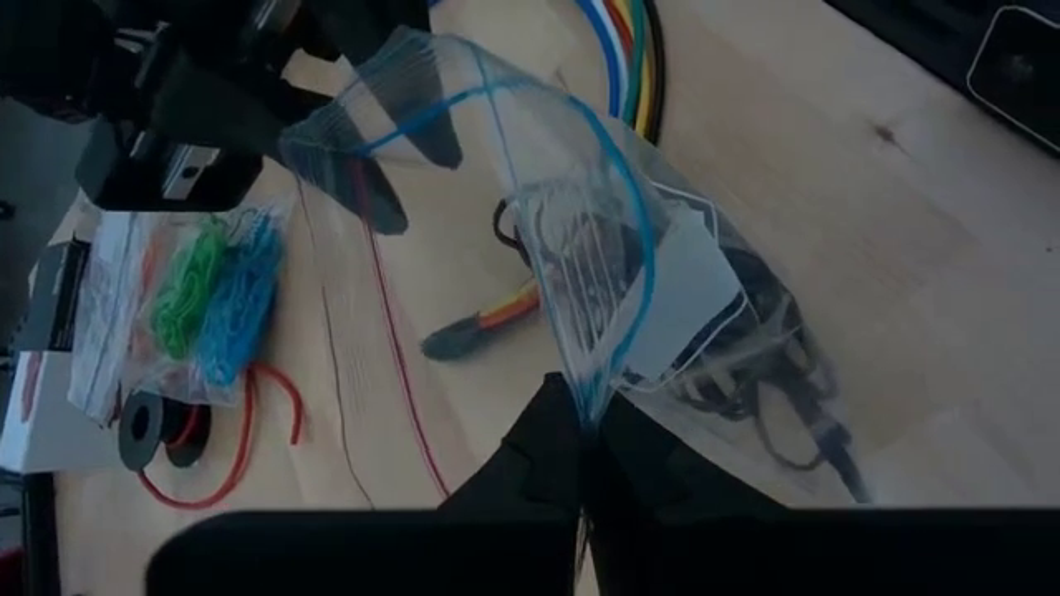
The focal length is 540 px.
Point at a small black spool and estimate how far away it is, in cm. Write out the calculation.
Location: (156, 416)
Opposite edges: (120, 432), (207, 432)
Apparent size = 207 - 120 = 87 px
Actual size: about 6.5 cm
Distance from the camera = focal length * actual size / apparent size = 540 * 6.5 / 87 = 40.3 cm
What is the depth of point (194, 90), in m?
0.157
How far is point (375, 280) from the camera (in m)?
0.331
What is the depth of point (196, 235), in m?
0.367
